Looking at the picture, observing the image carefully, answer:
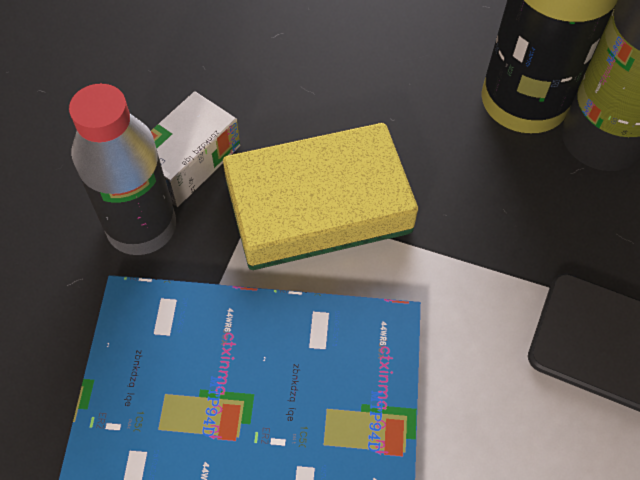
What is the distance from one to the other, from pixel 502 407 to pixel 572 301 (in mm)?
83

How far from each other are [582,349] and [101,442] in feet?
0.95

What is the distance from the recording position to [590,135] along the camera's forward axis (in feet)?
1.80

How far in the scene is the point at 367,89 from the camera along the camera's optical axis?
1.977 feet

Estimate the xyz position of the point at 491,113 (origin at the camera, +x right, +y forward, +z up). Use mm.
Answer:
(126, 589, 93)

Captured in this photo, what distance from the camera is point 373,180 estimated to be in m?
0.53

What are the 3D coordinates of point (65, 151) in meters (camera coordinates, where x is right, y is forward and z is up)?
(-0.181, 0.572, 0.063)

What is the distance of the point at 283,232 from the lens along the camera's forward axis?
1.658 ft

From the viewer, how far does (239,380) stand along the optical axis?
1.562ft

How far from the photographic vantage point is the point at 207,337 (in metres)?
0.49

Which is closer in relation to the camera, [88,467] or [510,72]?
[88,467]

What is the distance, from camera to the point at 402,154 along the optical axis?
0.57 metres

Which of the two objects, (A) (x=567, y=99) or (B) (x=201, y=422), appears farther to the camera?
(A) (x=567, y=99)

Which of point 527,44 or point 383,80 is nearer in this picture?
point 527,44

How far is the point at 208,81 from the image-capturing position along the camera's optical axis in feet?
1.98

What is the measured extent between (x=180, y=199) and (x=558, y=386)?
273 millimetres

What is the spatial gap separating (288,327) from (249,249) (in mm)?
54

